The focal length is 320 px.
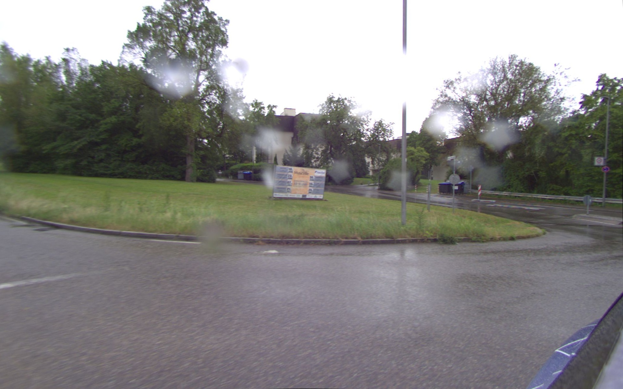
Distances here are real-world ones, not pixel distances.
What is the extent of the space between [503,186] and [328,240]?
32.4 m

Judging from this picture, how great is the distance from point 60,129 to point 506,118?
5146 cm

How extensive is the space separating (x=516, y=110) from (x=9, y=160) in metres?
66.8

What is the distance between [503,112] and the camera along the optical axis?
31092 mm

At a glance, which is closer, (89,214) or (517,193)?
(89,214)

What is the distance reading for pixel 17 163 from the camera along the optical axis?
4457cm

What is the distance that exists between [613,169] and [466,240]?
25.3 meters

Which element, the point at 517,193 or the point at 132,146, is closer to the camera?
the point at 517,193

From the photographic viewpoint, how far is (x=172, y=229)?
8.12m

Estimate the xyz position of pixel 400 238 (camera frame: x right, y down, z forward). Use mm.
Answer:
(2500, 1235, 8648)

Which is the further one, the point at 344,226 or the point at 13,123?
the point at 13,123

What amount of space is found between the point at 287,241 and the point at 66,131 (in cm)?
4153

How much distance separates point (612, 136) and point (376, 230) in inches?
1120

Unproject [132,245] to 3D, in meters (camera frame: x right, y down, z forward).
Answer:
(-3.75, 1.13, 6.89)

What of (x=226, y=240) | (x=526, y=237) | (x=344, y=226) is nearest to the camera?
(x=226, y=240)

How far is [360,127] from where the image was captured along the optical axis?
56938 millimetres

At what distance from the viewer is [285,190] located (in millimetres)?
18435

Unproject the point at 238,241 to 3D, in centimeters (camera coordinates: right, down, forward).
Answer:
(-165, 117, 765)

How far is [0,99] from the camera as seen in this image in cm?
4331

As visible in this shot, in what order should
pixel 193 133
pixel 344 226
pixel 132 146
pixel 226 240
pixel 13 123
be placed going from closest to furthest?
pixel 226 240 → pixel 344 226 → pixel 193 133 → pixel 132 146 → pixel 13 123

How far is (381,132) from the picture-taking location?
52.2 metres

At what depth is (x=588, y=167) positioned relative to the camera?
89.5 feet

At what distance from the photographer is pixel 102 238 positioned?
294 inches
